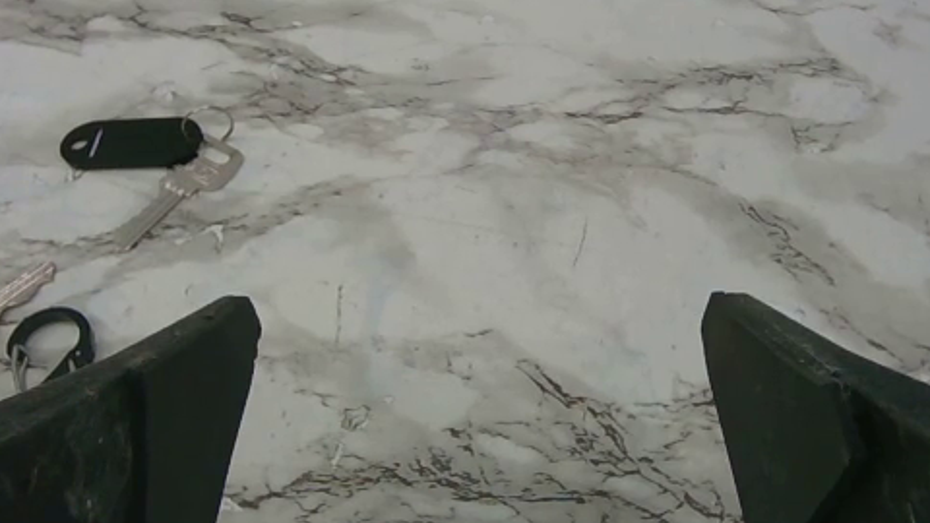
**If the black-tagged key were slid to the black clip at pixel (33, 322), which way would it move in the image, down or up?
1: down 2: up**
1

**To line up with the black clip, does the gripper go right or left?
1: left 2: right**
1

**right or left: to end up in the horizontal centre of the frame, which way does the black-tagged key move?
1: right 2: left**
1

**If the gripper travels 20 cm the way it's pointing, do its fingertips pass the point level with the black-tagged key?
1: Yes 2: No**
1

